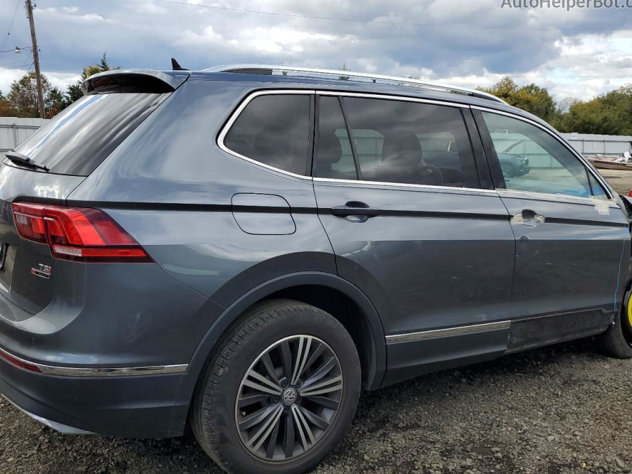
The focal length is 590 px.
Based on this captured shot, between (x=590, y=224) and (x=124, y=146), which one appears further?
(x=590, y=224)

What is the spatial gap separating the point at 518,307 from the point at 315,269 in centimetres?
145

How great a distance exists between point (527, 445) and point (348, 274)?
1.33 m

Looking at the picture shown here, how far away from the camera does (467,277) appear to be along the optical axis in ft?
10.2

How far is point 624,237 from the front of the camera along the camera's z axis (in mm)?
3997

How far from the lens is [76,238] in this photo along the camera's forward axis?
2.13m

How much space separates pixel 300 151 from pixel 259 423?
1.21 m

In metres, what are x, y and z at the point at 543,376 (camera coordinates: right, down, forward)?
(1.52, 0.93, 3.96)

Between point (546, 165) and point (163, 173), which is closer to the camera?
point (163, 173)

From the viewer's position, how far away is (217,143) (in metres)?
2.44

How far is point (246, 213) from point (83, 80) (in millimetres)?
1373

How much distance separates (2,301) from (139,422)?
82cm

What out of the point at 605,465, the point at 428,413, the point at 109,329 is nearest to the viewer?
the point at 109,329

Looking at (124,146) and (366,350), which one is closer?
(124,146)

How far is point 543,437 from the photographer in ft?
10.1

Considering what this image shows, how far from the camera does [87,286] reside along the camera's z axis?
213cm

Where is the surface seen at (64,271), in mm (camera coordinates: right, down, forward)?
(-928, 128, 2169)

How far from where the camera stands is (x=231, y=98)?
2550 mm

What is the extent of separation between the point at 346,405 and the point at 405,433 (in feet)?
1.82

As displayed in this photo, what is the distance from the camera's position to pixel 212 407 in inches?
92.6

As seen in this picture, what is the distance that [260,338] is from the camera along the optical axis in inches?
95.1

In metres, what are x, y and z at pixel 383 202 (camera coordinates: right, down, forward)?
(0.32, -0.16, 2.82)

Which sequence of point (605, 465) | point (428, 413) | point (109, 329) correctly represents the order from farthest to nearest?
point (428, 413)
point (605, 465)
point (109, 329)
